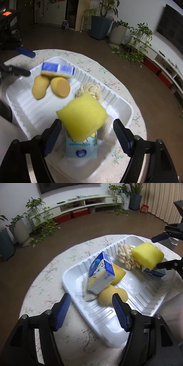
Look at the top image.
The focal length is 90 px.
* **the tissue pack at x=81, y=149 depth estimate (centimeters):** 11.5
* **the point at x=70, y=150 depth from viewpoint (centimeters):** 11.3
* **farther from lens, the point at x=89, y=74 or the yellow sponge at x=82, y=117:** point at x=89, y=74
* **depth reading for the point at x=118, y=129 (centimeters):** 8.8
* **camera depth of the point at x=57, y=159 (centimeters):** 10.6
